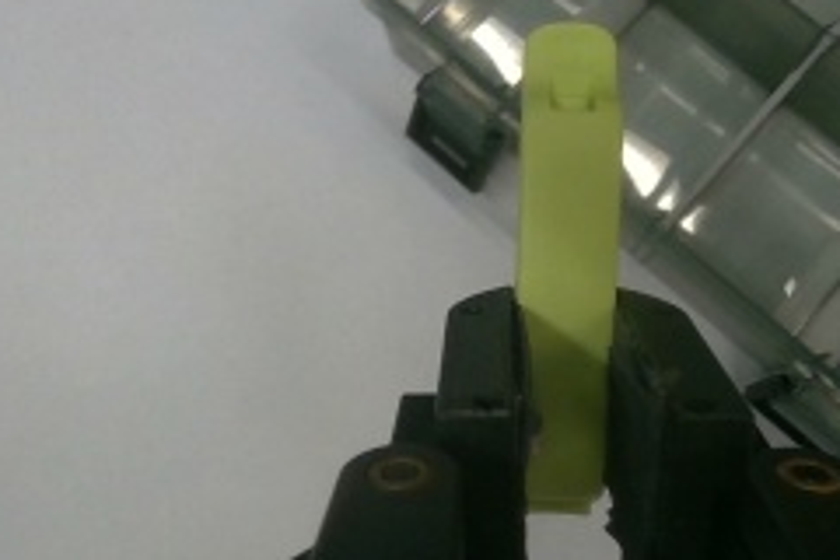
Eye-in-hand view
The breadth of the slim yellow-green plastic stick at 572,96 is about 1.0 cm.
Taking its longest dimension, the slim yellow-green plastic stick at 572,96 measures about 5.6 cm.
